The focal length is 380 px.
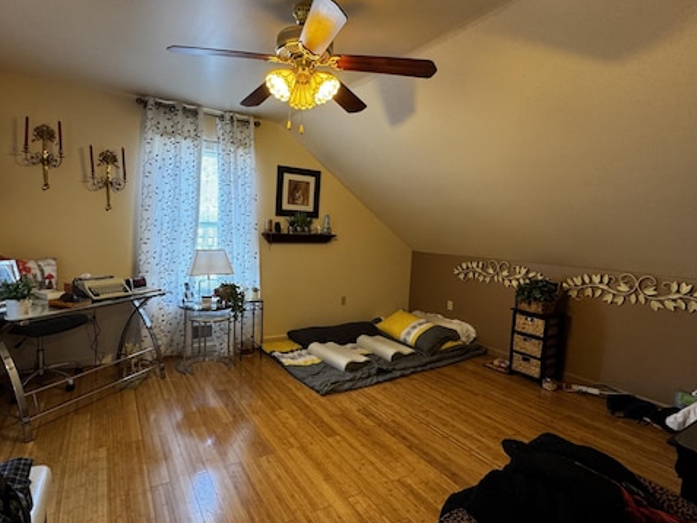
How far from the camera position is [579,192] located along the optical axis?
9.67 ft

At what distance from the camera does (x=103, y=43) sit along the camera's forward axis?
2.25 m

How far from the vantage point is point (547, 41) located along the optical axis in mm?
2098

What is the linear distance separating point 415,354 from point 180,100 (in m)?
3.40

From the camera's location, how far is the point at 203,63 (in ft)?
8.34

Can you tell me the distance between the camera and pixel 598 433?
2837 mm

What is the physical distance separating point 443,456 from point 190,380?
211 centimetres

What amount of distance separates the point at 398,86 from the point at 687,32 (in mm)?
1571

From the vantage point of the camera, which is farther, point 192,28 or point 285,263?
point 285,263

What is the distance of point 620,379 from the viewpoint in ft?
11.5

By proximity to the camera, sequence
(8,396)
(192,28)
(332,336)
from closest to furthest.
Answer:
(192,28) < (8,396) < (332,336)

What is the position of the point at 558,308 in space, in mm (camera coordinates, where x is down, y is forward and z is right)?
(455, 3866, 1986)

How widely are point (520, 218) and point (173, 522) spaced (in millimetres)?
3363

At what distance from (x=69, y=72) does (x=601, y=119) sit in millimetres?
3645

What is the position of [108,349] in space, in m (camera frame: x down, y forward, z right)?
(0.81, 3.27, -2.21)

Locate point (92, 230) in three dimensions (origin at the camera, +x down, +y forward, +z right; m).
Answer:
(-0.28, 3.13, -2.27)

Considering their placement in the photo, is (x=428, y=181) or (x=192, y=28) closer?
(x=192, y=28)

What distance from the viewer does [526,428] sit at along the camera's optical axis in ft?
9.25

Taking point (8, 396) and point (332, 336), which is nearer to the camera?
point (8, 396)

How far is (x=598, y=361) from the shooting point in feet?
11.9

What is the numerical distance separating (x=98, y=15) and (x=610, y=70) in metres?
2.73

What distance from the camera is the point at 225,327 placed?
383 cm

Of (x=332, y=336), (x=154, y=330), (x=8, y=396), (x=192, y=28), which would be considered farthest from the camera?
(x=332, y=336)
